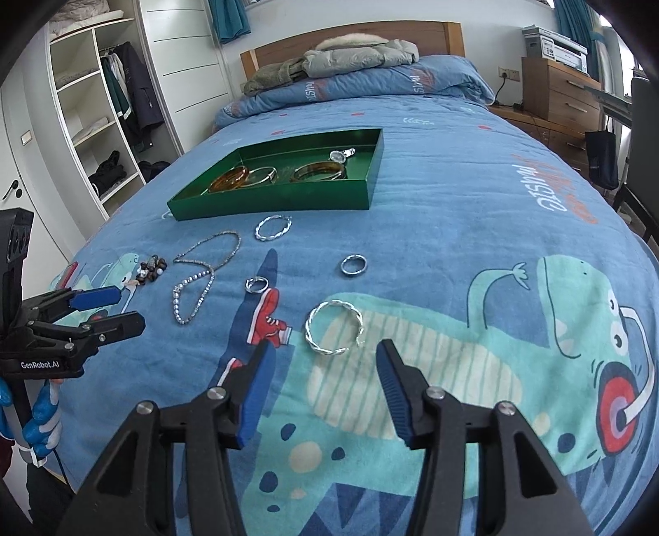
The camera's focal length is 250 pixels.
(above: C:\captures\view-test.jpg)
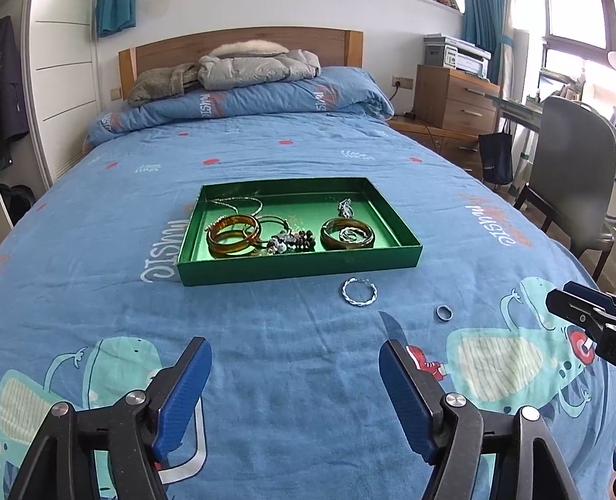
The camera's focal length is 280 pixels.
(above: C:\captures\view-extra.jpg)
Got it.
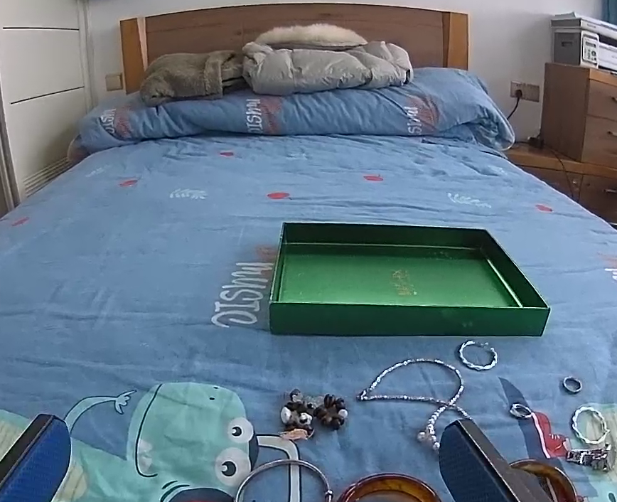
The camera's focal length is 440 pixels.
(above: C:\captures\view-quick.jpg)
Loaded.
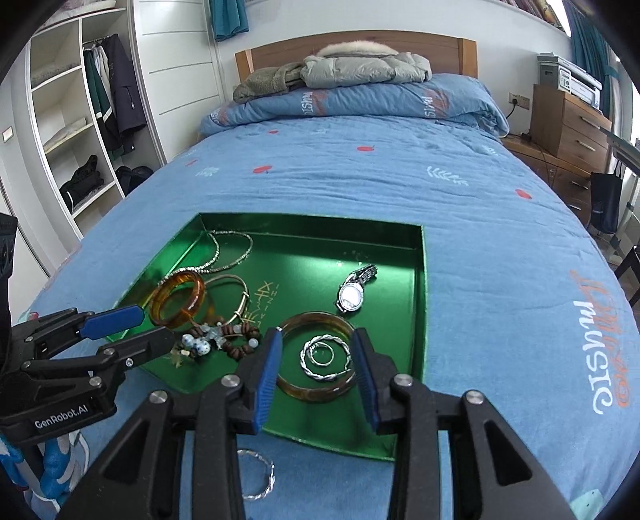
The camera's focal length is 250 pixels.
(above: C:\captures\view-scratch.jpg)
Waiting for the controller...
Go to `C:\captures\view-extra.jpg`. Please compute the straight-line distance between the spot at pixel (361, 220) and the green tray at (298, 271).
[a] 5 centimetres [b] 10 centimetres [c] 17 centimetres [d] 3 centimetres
[c] 17 centimetres

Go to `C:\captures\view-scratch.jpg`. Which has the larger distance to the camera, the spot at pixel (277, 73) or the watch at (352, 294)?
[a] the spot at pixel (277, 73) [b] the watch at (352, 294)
[a] the spot at pixel (277, 73)

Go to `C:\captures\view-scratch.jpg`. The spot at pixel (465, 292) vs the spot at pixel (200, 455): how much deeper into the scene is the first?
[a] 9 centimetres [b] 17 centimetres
[b] 17 centimetres

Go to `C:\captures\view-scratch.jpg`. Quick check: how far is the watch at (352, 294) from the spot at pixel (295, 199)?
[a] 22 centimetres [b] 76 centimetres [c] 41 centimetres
[a] 22 centimetres

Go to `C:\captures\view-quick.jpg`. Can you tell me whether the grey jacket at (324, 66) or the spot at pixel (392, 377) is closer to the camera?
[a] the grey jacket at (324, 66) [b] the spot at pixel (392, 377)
[b] the spot at pixel (392, 377)

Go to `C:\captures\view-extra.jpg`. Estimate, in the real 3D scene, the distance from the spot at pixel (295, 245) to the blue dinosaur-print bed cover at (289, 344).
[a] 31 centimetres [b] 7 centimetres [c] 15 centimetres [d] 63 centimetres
[c] 15 centimetres

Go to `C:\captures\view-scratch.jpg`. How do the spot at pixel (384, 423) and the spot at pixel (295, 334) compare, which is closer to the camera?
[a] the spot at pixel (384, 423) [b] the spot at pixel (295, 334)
[a] the spot at pixel (384, 423)

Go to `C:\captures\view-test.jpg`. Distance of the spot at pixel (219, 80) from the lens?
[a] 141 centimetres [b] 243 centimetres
[a] 141 centimetres

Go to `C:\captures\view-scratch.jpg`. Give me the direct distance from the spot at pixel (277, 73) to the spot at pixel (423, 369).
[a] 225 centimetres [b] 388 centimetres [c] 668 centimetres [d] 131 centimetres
[d] 131 centimetres

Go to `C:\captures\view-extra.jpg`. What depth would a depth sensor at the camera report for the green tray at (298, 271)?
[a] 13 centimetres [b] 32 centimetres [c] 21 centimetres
[b] 32 centimetres

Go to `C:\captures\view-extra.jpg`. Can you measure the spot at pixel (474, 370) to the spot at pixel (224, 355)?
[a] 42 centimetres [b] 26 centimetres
[b] 26 centimetres

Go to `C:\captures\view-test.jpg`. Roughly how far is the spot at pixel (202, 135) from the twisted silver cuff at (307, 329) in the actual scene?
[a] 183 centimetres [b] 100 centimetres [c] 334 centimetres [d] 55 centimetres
[a] 183 centimetres

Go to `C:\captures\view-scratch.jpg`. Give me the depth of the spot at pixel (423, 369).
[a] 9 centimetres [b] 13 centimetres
[b] 13 centimetres

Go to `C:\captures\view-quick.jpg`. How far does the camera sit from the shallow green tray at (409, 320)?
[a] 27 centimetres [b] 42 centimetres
[b] 42 centimetres

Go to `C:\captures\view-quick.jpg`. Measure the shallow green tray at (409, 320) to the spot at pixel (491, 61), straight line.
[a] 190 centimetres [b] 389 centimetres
[a] 190 centimetres

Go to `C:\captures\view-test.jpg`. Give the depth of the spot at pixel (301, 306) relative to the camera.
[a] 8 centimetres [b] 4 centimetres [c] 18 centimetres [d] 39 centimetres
[c] 18 centimetres

